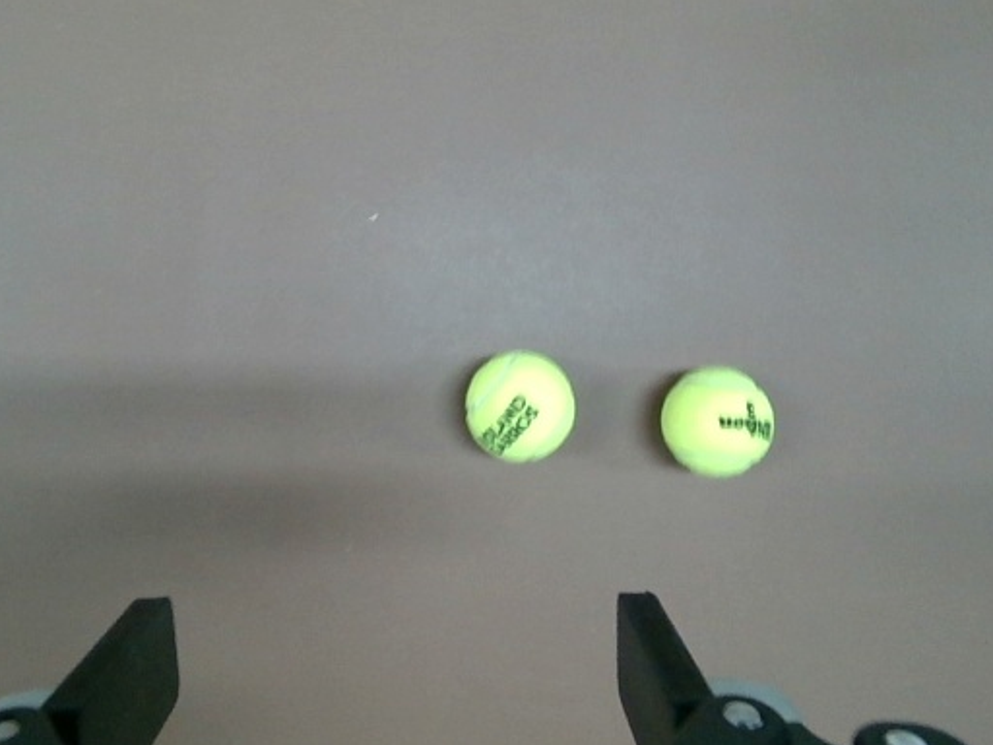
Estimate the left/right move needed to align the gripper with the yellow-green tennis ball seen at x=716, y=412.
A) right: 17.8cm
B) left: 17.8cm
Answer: A
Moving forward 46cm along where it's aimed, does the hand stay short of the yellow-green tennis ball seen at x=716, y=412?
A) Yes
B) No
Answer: B
